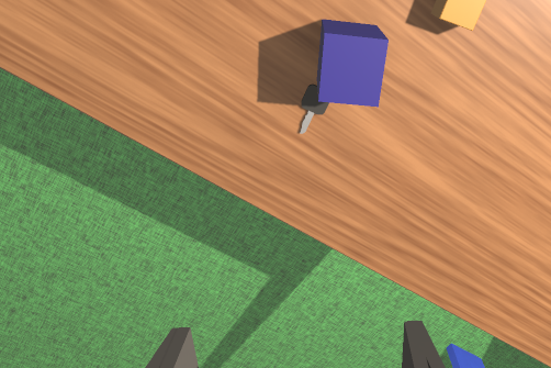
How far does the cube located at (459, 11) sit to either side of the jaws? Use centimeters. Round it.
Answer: 10 centimeters to the right
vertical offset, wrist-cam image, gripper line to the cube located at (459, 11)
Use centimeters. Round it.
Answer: 3 centimeters up
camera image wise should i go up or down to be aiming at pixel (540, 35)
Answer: up
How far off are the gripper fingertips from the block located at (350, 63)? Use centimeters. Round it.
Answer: 26 centimeters
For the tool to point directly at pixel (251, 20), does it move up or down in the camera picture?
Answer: up
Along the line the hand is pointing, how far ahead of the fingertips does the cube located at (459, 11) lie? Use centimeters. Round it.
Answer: 29 centimeters
